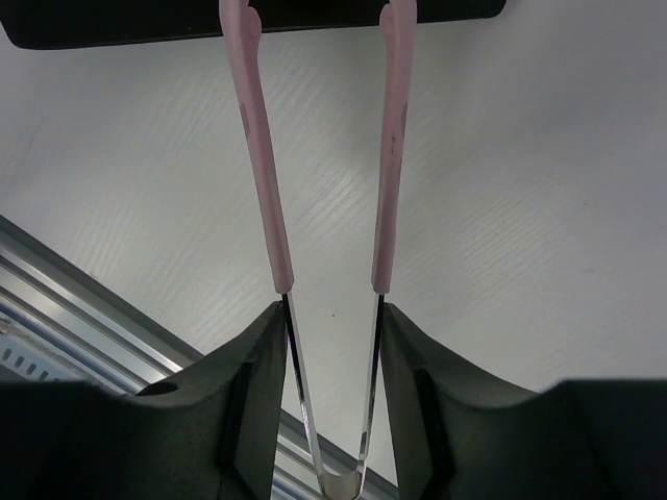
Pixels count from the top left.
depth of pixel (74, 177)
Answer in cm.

23.9 centimeters

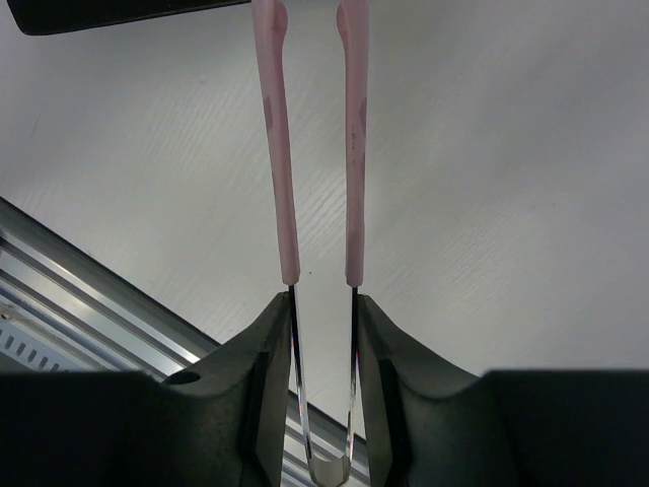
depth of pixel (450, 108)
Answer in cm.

22.0 centimeters

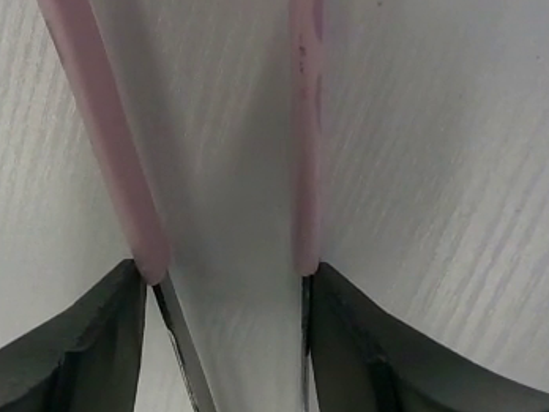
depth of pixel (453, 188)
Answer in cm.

14.4 centimeters

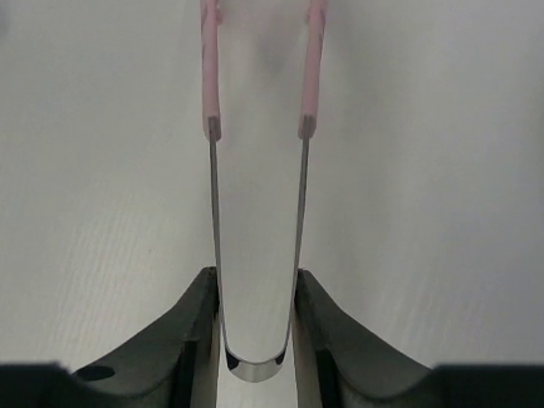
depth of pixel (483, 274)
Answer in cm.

21.9 centimeters

